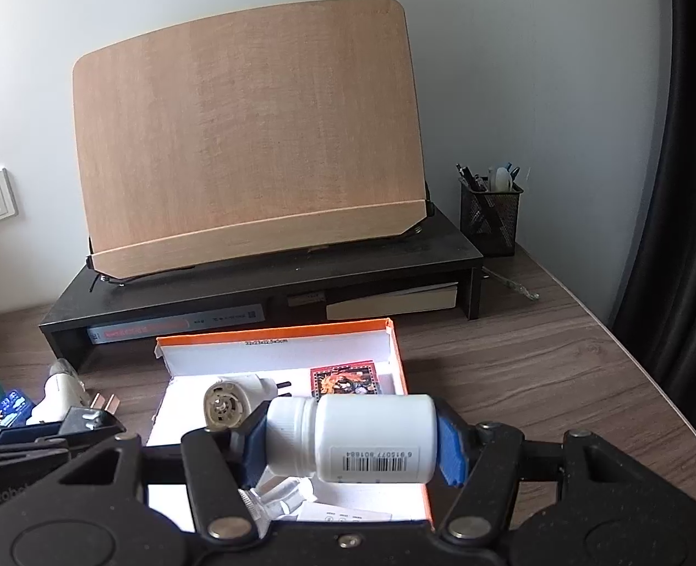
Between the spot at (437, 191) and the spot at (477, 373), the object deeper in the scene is the spot at (437, 191).
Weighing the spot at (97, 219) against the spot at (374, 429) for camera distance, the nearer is the spot at (374, 429).
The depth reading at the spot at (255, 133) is 404 mm.
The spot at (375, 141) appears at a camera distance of 420 mm.
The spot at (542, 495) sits 242 mm from the camera.
